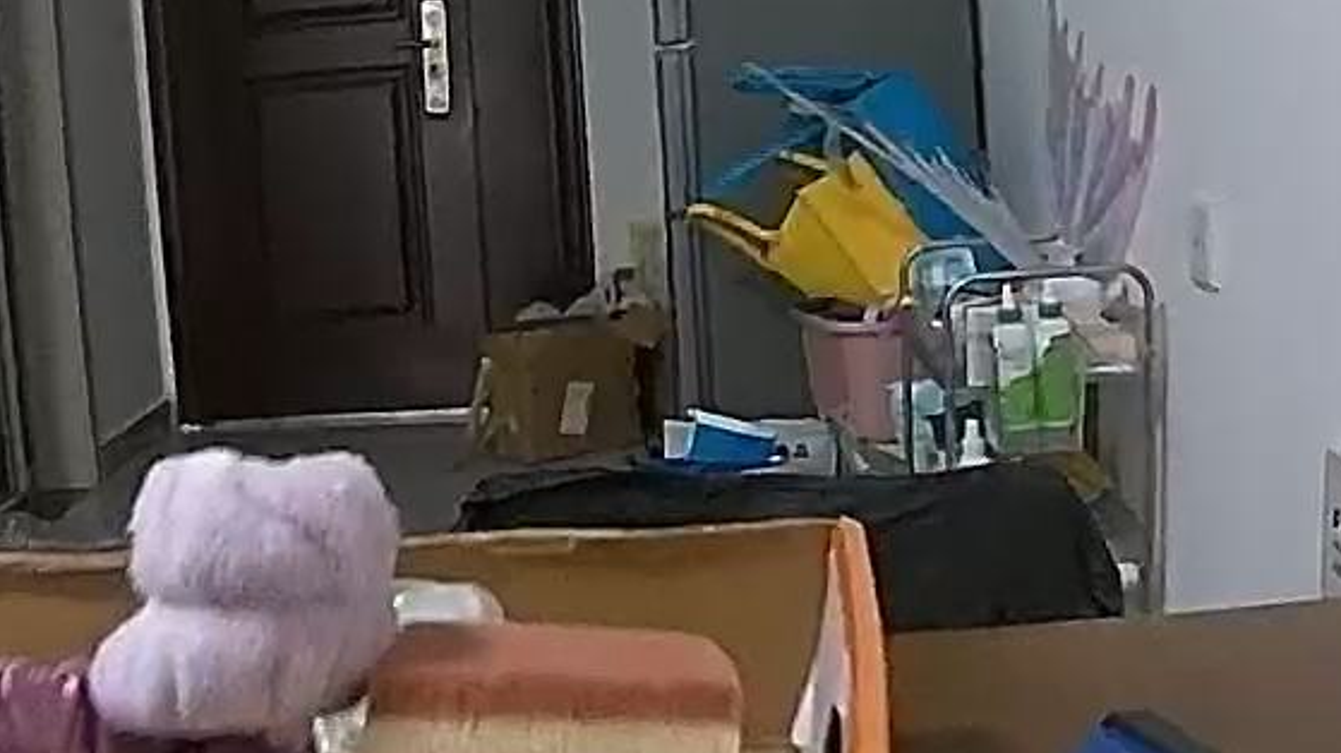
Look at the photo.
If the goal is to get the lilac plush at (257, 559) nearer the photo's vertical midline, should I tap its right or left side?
Left.

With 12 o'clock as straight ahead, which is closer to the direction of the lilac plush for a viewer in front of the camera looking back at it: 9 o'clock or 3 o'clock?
3 o'clock.

